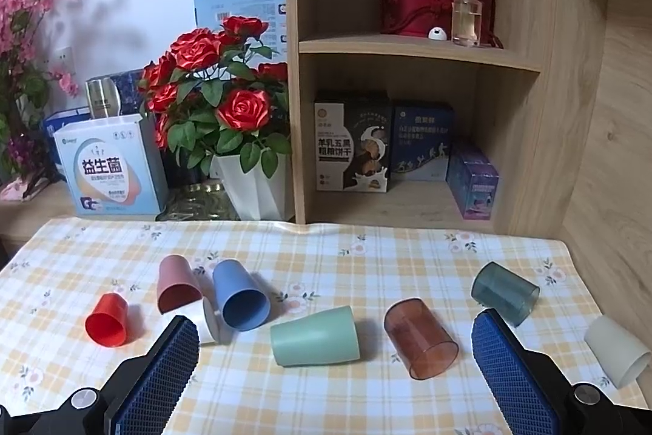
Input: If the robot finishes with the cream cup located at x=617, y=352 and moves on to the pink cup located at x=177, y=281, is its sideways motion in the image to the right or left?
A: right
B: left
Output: B
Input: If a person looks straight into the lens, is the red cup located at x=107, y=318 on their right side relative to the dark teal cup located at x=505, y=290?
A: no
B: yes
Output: B
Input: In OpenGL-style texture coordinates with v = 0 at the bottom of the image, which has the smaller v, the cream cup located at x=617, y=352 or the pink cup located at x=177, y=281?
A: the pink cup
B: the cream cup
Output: B
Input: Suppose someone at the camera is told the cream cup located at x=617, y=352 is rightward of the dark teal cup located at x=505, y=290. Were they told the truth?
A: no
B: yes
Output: B
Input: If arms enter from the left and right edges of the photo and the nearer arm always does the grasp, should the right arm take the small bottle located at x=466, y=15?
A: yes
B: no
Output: A
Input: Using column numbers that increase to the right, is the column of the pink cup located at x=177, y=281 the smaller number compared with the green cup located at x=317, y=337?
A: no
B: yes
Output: B
